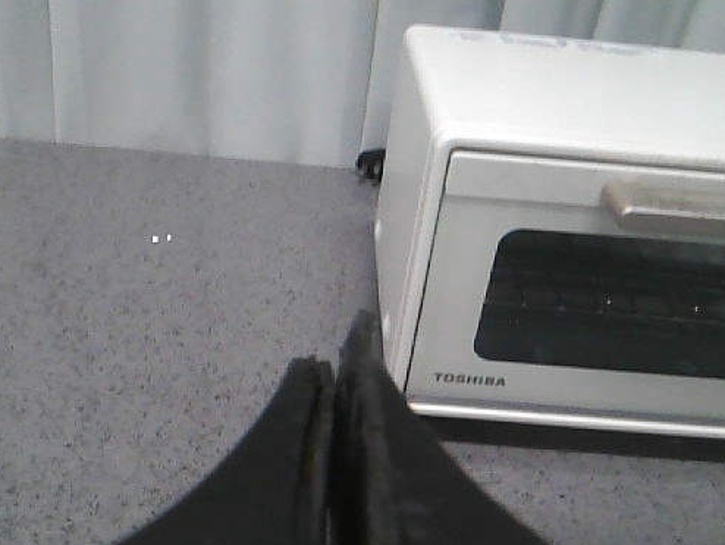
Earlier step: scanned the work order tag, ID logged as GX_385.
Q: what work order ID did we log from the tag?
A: The logged work order ID is GX_385.
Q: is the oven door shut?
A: Yes, the oven door is shut.
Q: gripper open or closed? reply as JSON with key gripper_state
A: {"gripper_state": "closed"}
Q: Which is nearer to us in this shot, the handle bar seen at 703,201 or the surface at 352,319?
A: The handle bar seen at 703,201.
Q: What is the distance between the handle bar seen at 703,201 and the surface at 352,319, measured point to point?
A: About 274 mm.
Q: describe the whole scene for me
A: A white toaster oven with a dark window sits on the right side of a grey speckled surface. There is a pale curtain-like backdrop behind it, and the dark gripper reaches in from the bottom of the view. The left side of the surface is mostly clear.
